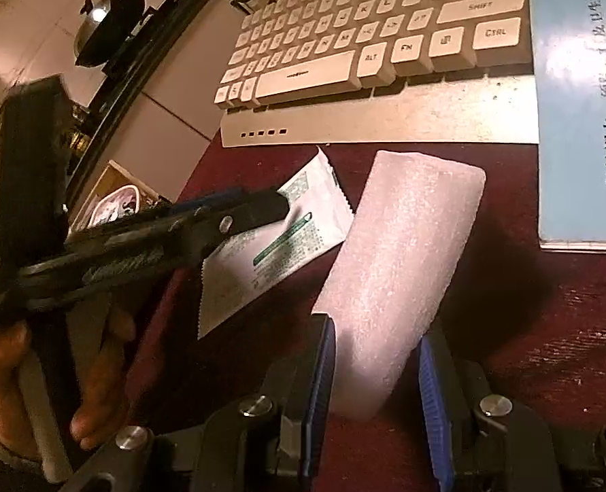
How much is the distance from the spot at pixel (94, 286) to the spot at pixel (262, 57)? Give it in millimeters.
246 millimeters

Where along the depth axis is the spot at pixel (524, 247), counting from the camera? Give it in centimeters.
13.2 centimeters

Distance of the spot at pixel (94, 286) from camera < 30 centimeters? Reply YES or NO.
YES

